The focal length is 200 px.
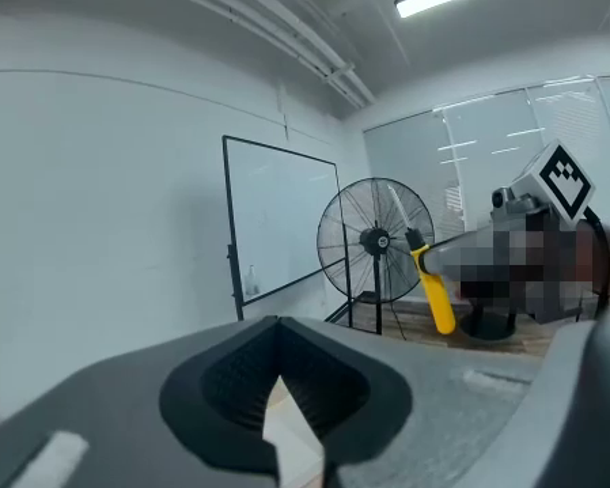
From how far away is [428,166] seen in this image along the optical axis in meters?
2.180

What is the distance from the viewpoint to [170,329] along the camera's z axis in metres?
0.944

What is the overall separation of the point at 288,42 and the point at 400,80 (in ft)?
5.437

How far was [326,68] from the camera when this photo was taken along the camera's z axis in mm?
1616

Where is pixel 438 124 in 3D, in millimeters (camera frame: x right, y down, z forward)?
(1599, -1320, 1984)

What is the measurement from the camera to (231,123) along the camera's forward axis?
4.153ft

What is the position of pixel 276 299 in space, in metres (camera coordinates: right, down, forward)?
(-0.212, 0.432, 1.566)

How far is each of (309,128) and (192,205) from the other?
5.255 feet

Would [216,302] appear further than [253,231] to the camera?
Yes

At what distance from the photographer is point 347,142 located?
2.677 meters

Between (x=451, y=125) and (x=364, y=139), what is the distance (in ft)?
3.591

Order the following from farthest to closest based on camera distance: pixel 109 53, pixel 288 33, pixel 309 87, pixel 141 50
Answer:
pixel 309 87 > pixel 288 33 > pixel 141 50 > pixel 109 53

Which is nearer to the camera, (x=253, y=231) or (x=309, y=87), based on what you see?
(x=253, y=231)

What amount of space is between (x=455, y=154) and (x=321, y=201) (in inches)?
69.51

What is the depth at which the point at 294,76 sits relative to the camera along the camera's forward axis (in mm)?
1895

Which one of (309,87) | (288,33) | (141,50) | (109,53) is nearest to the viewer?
(109,53)

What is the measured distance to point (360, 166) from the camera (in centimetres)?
264.8

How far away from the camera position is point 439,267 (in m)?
0.172

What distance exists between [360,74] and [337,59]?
1.150 metres

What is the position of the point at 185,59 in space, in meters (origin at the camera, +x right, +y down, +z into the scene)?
(-0.802, -1.283, 0.934)

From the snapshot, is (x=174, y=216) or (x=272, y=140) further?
(x=272, y=140)

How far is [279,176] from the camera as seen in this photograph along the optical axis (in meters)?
1.216

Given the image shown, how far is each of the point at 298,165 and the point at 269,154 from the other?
27.9cm
